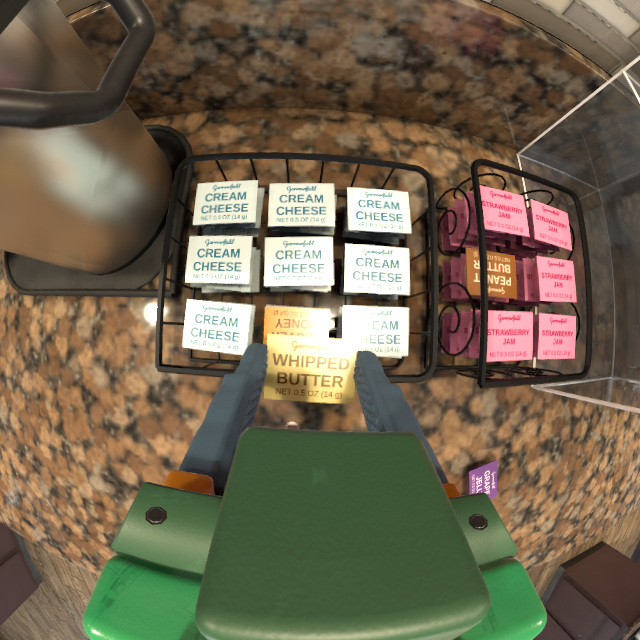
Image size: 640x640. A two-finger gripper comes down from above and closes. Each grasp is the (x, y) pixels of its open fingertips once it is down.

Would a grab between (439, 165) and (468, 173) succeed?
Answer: No

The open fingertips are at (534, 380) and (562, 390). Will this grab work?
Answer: No

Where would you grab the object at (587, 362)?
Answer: [[446, 268], [477, 272]]

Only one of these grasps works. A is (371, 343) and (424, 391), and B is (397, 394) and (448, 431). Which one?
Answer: A

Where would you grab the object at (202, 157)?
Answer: [[331, 201], [335, 153]]

